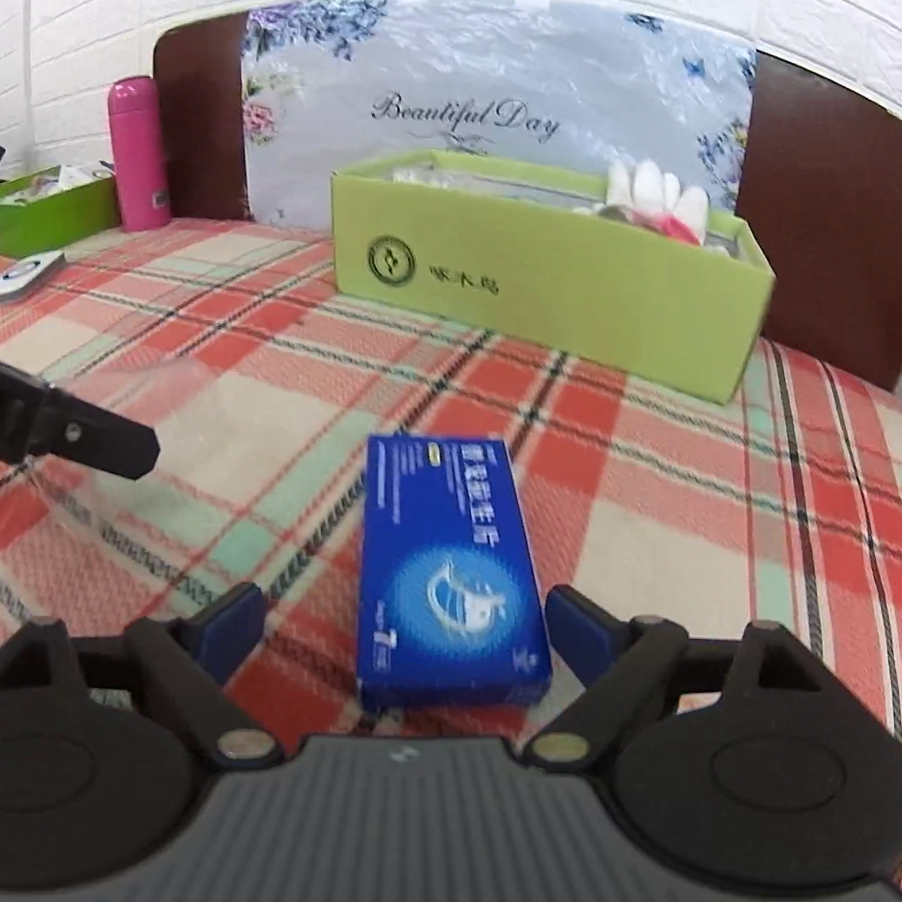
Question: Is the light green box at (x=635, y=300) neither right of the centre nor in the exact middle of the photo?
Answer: no

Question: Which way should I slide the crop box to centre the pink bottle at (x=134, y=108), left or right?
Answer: left

